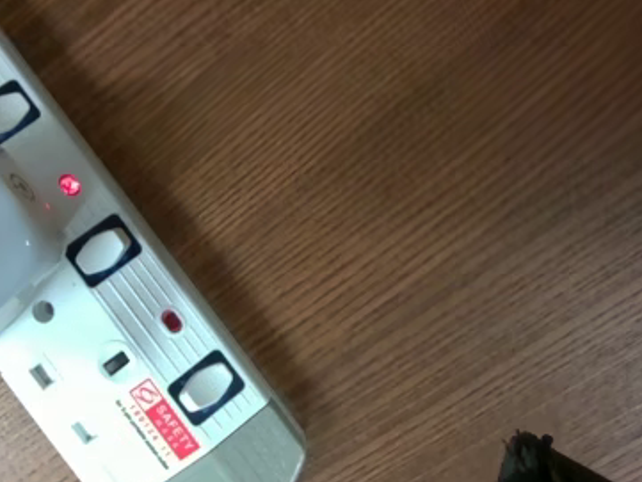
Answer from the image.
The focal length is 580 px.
Question: what is distance of pixel (543, 278) to the camera
Answer: I'd say 8.0in.

Question: is pixel (401, 34) closer than 20in to the camera
Answer: Yes.

Question: How far from the camera would you say pixel (322, 456) is?
Answer: Close to 8.0in.

Question: I need to know: is pixel (393, 433) nearer the camera than pixel (41, 383) is?
Answer: No.

Question: distance from camera to pixel (484, 322)?
Answer: It's about 8.0in away.

Question: Give the depth of pixel (226, 399) relative to the camera.
Answer: Depth: 7.0in.

Question: Could you tell me how far apart pixel (226, 399) and pixel (401, 34) really are?
Answer: Approximately 5.1in.

